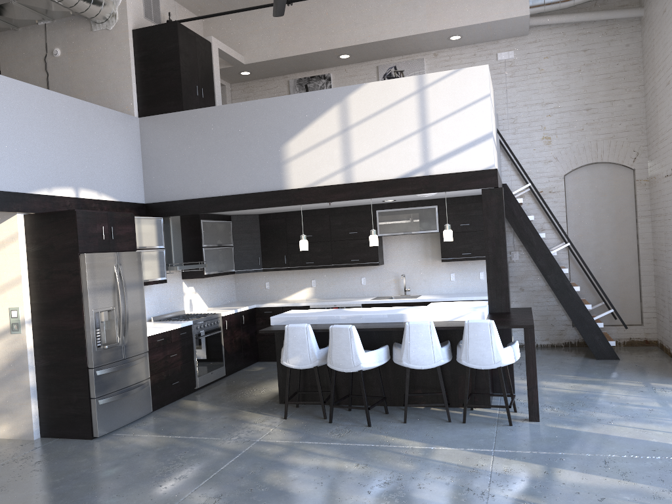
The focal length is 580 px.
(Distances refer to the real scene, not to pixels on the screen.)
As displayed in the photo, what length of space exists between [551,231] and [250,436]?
18.1ft

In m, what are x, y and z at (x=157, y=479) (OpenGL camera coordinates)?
(-1.35, -1.66, -4.42)

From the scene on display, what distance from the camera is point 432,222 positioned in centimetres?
835

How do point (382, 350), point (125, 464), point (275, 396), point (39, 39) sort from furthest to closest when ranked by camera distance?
point (39, 39) → point (275, 396) → point (382, 350) → point (125, 464)

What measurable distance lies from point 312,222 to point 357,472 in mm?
5113

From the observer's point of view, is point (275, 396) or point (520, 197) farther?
point (520, 197)

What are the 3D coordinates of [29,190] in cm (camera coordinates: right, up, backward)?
(-302, 69, -572)

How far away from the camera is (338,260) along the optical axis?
8805mm

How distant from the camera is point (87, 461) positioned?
16.2ft

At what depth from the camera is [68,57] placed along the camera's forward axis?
25.3 ft

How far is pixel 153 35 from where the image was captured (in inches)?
291

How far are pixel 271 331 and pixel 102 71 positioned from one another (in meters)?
4.29

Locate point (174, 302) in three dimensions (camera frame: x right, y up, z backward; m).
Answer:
(-2.22, -0.57, -8.02)

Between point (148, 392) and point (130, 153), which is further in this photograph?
point (130, 153)

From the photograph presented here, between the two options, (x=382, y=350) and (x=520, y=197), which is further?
(x=520, y=197)

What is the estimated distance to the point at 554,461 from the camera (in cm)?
428

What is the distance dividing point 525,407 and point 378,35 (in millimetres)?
5557

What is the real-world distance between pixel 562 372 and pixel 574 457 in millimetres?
2851

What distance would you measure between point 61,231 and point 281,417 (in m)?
2.79

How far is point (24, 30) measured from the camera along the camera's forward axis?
312 inches

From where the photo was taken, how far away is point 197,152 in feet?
23.7

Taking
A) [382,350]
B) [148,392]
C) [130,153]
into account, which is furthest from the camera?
[130,153]

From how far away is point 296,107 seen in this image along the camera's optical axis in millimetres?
6801
